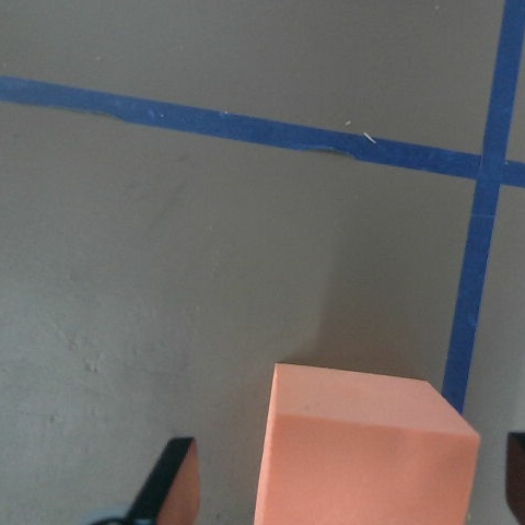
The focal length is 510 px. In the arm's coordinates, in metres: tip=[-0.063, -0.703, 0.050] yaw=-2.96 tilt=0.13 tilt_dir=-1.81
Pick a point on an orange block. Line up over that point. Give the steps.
Orange block: pixel (368, 448)
Spot straight below the gripper: (348, 447)
Gap right in the image ~ 0.005 m
Gap up in the image ~ 0.004 m
Image right, in the arm's axes = (cos(yaw), sin(yaw)) = (cos(-2.96), sin(-2.96)) = (-0.984, -0.181)
Image up, in the arm's axes = (-sin(yaw), cos(yaw)) = (0.181, -0.984)
Move = gap right * image right + gap up * image up = 0.005 * (-0.984, -0.181) + 0.004 * (0.181, -0.984) = (-0.004, -0.005) m
New position = tip + move = (-0.063, -0.703) + (-0.004, -0.005) = (-0.067, -0.708) m
Length of the move = sqrt((-0.004)**2 + (-0.005)**2) = 0.006 m
Lined up before moving (within 0.02 m)? 0.006 < 0.02, so yes
